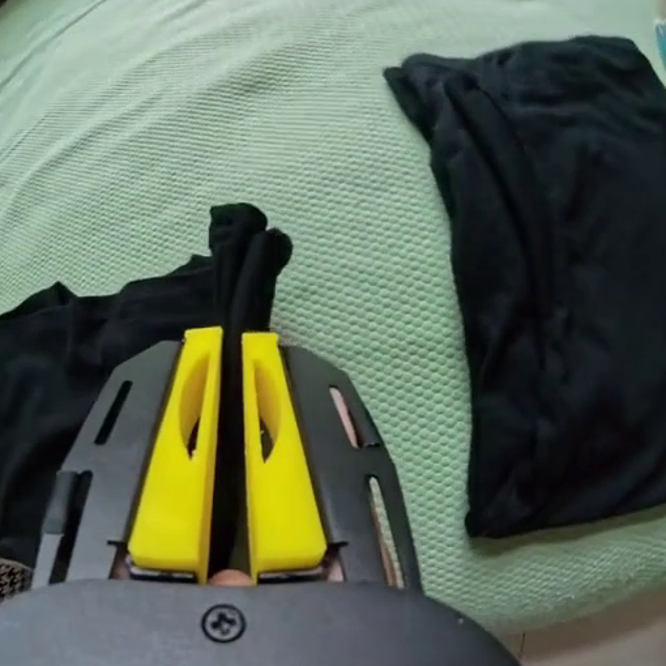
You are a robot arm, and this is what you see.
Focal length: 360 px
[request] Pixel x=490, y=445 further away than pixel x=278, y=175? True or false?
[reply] False.
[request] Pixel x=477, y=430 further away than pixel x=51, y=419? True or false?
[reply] False.
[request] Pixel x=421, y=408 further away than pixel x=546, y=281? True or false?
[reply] True.
